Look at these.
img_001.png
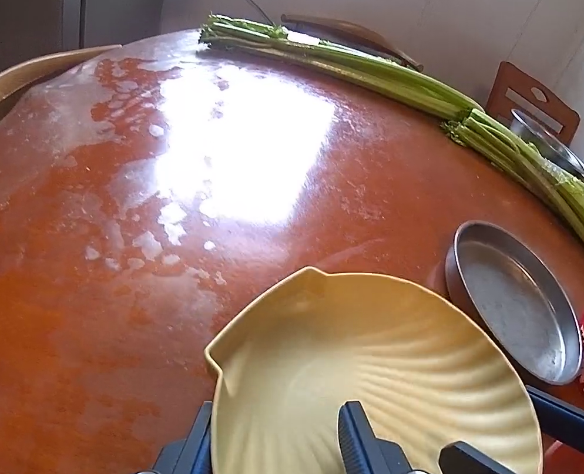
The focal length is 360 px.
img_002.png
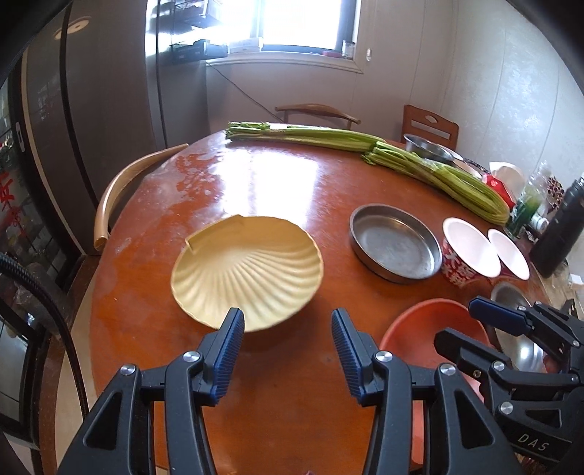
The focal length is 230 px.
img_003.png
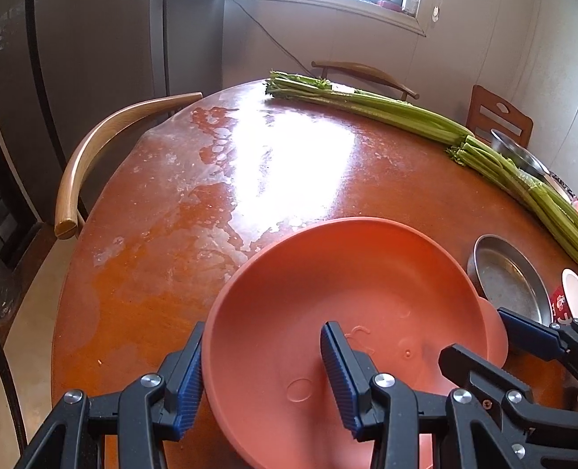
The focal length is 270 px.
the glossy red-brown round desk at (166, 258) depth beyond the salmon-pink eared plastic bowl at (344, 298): 3.9 cm
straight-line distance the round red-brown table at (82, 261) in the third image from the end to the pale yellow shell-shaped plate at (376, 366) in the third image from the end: 15.2 cm
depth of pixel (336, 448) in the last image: 9.2 cm
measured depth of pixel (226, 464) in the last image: 10.2 cm
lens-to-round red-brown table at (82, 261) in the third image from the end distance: 16.0 cm
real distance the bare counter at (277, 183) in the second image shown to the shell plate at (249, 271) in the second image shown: 19.8 cm
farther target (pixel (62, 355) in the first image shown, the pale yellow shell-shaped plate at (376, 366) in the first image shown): The pale yellow shell-shaped plate at (376, 366) in the first image shown
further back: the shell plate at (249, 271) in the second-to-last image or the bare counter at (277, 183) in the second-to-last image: The bare counter
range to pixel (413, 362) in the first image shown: 15.5 cm
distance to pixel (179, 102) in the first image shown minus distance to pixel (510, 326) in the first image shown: 8.4 cm
